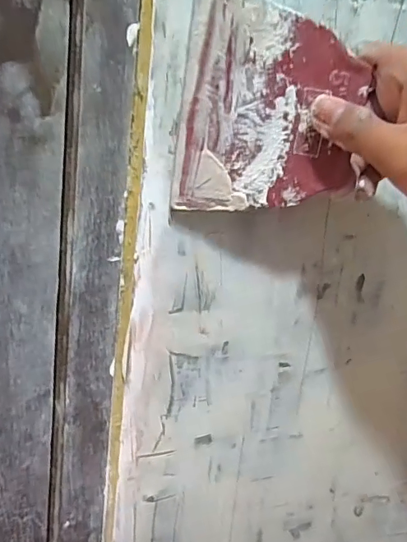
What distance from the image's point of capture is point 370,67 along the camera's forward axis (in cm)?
25.7

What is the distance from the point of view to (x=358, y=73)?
26.1 centimetres

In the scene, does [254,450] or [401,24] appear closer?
[401,24]

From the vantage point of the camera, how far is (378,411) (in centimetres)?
39.1

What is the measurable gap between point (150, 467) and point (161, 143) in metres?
0.234

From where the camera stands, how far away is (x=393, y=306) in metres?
0.369

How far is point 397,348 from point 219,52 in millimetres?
269

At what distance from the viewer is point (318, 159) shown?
0.280 m

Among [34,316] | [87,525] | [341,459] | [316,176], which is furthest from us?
[341,459]

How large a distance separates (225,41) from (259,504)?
13.66 inches

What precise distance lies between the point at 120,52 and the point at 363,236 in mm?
212

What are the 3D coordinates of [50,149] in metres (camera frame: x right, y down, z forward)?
(-0.095, -0.076, 0.290)

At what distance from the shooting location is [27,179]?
0.291 meters

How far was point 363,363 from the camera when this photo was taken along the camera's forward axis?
1.230 ft

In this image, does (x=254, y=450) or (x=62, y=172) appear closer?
(x=62, y=172)

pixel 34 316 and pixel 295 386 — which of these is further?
pixel 295 386

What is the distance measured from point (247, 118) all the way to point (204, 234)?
82 mm

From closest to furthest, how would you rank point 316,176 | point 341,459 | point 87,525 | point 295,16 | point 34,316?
point 295,16, point 316,176, point 34,316, point 87,525, point 341,459

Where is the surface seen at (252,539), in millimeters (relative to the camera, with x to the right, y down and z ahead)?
(41, 225, 387)

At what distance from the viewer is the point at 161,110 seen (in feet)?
0.953

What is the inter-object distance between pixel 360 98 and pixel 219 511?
0.322m

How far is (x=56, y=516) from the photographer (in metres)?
0.350

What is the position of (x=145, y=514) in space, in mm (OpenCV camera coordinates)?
(-45, 187, 357)
